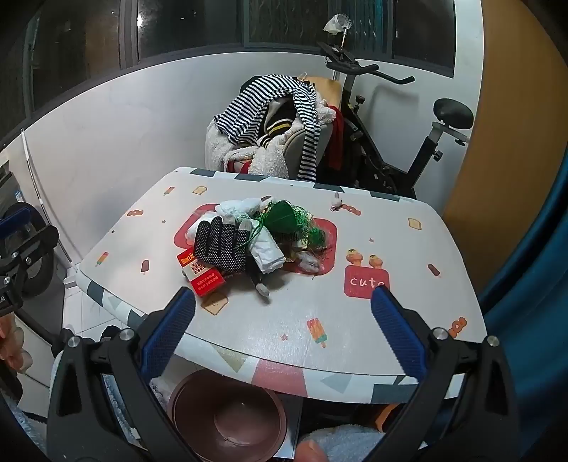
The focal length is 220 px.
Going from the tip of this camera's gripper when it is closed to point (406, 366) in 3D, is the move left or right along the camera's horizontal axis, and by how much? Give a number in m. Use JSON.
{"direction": "right", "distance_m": 0.045}

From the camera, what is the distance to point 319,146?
92.5cm

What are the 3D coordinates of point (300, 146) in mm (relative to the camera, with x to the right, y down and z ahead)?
(65, -317, 814)

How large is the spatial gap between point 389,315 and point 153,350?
0.319 feet

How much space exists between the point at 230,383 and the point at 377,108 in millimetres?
1600

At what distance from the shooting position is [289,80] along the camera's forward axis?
85.1cm

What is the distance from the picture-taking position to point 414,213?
22.41 inches

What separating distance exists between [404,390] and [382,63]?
1.551 metres

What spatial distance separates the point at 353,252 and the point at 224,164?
2.582 feet

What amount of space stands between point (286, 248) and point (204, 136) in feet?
3.382

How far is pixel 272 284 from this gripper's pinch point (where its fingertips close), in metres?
0.278

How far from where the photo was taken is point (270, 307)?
14.19 inches

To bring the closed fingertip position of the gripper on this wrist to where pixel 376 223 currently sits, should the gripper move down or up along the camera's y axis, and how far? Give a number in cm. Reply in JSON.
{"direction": "up", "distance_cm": 4.9}

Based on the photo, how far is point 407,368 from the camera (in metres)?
0.060

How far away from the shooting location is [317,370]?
0.275m

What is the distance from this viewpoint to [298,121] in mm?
834

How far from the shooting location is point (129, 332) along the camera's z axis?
0.206 feet

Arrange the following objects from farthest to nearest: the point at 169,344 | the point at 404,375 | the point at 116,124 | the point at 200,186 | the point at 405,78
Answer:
the point at 405,78
the point at 116,124
the point at 200,186
the point at 404,375
the point at 169,344

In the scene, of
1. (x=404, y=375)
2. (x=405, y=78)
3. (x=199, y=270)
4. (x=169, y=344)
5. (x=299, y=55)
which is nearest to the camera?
(x=169, y=344)

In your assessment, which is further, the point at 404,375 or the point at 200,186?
the point at 200,186

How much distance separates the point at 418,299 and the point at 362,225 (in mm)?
236

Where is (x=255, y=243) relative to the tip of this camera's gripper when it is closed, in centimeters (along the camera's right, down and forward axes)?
(-5.0, -0.9, 24.1)

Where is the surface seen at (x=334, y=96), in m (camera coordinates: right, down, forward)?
(0.246, -0.641, 0.913)

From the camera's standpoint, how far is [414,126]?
1014 mm

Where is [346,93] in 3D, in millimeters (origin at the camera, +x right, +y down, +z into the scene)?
(351, -758, 1033)

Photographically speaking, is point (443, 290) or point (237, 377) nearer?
point (237, 377)

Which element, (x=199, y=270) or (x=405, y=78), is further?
(x=405, y=78)
